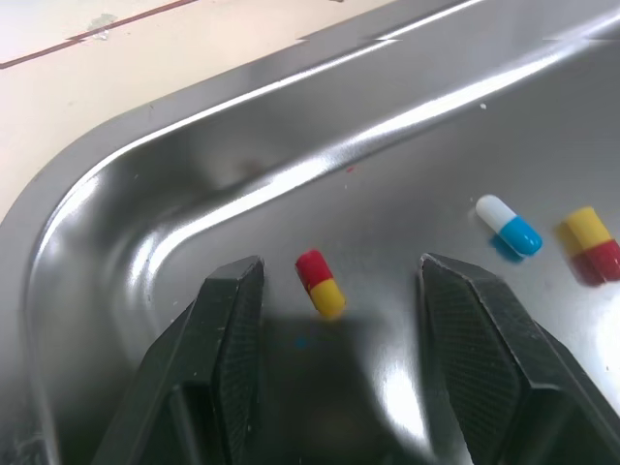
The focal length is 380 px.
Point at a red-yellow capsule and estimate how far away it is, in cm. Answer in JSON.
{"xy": [327, 299], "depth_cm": 9.9}
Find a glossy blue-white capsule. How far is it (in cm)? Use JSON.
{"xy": [496, 213], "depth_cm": 10.7}
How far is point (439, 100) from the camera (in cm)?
12.6
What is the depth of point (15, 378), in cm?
7.2
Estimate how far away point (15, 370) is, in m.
0.073
